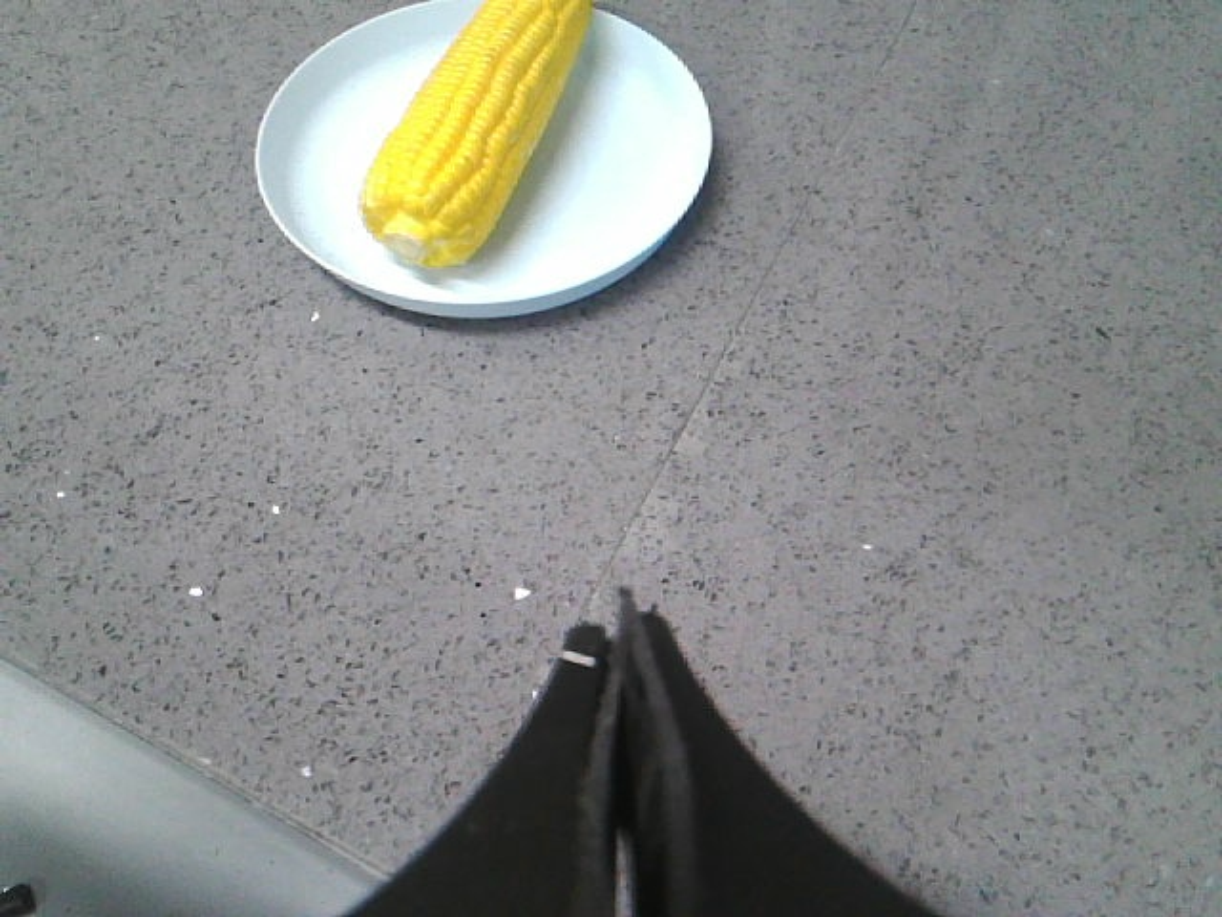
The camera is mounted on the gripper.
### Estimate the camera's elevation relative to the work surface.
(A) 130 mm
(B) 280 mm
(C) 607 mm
(B)

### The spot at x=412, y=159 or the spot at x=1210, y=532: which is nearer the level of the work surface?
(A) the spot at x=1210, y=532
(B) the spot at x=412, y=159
(A)

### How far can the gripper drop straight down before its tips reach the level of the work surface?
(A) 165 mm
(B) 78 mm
(A)

